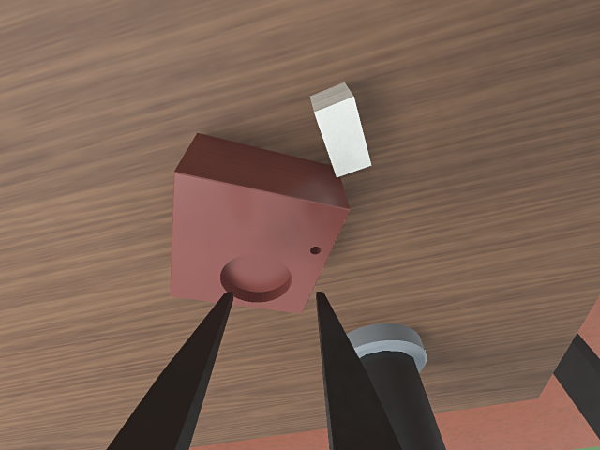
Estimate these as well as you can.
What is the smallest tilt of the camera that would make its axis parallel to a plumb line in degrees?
38 degrees.
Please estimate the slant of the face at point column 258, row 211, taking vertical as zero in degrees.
90 degrees.
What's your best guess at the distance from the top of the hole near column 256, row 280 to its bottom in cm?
0.8cm.
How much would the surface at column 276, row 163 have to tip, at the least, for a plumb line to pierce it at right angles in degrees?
90 degrees.
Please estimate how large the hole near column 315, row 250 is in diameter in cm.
0.6cm.
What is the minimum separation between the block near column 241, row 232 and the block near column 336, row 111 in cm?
0.6cm.
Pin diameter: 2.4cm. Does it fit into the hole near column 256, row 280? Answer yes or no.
Yes.
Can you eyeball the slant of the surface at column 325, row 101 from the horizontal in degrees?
90 degrees.
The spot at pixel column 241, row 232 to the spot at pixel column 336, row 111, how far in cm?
7.2cm.
